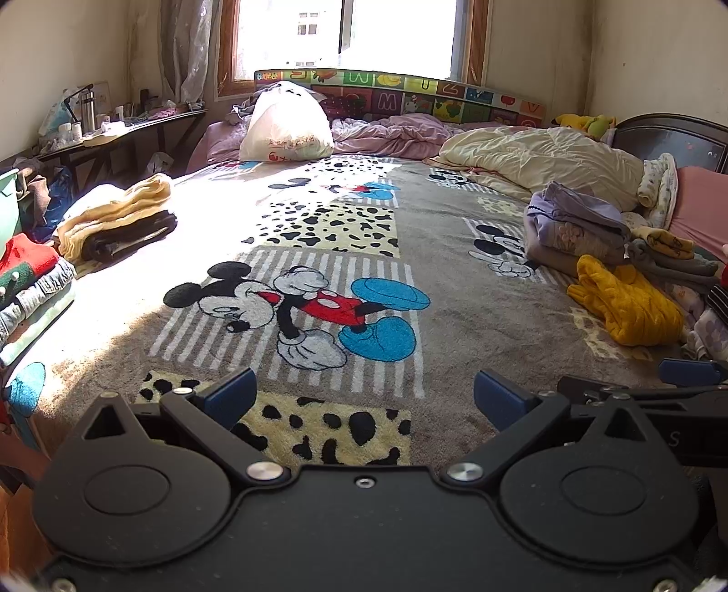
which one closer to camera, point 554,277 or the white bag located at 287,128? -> Point 554,277.
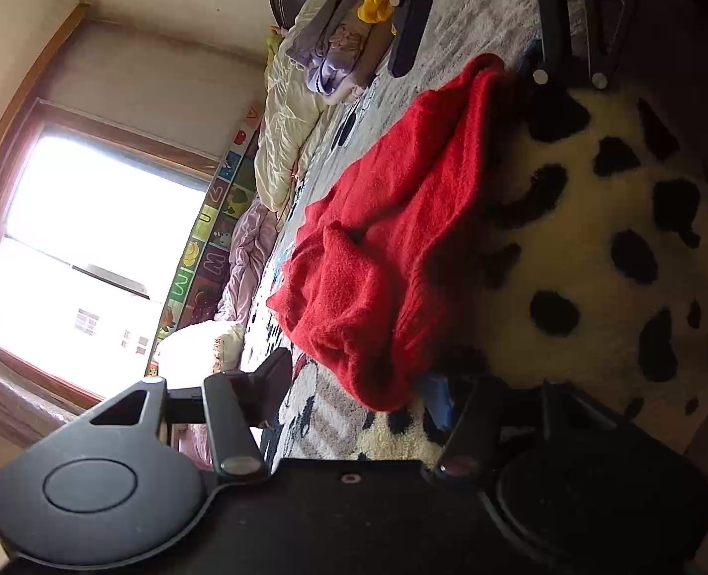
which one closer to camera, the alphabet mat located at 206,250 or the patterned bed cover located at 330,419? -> The patterned bed cover.
